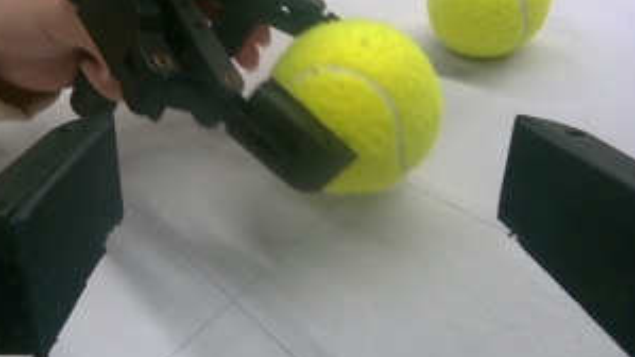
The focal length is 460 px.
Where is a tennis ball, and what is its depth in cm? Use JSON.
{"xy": [353, 69], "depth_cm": 15.7}
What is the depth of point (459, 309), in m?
0.162
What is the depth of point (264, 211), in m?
0.211
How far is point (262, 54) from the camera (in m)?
0.328
